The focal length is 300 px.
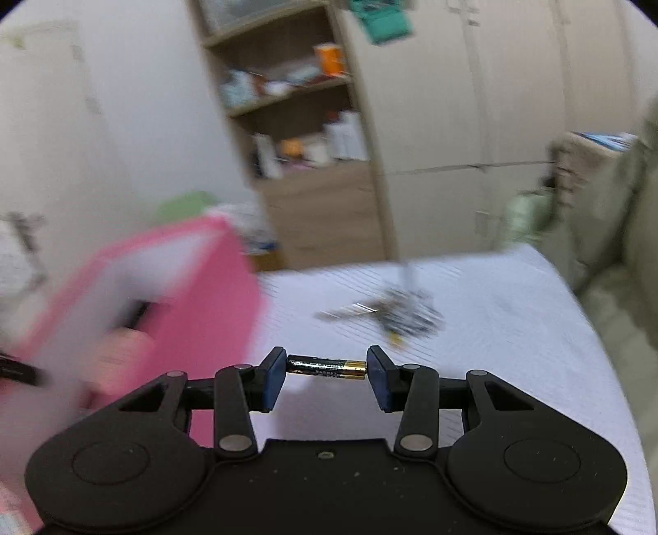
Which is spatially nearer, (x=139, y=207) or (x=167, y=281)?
(x=167, y=281)

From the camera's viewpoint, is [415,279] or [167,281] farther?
[167,281]

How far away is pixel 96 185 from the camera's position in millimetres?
1156

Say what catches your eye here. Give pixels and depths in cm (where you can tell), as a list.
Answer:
- olive duvet (625, 247)
- box (197, 296): 21.2 cm
- bedcover (493, 329): 21.7 cm

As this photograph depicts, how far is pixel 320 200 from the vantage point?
1081mm

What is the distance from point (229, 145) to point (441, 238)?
3.343 feet

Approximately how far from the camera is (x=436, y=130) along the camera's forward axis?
83.3 centimetres

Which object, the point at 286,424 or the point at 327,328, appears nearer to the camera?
the point at 286,424

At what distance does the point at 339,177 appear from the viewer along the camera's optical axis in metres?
1.01

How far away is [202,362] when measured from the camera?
0.20 meters

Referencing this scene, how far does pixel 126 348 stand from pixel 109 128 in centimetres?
165.5

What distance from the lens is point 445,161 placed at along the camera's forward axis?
35.12 inches

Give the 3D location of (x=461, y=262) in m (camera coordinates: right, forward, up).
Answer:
(0.136, 0.288, 0.024)

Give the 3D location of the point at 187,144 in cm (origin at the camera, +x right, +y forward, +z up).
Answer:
(-67.9, 128.2, 69.6)

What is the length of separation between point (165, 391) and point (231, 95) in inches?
44.39

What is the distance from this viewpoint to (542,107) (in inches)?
27.16

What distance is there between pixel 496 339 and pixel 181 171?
1.59 m

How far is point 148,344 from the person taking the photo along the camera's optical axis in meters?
0.16
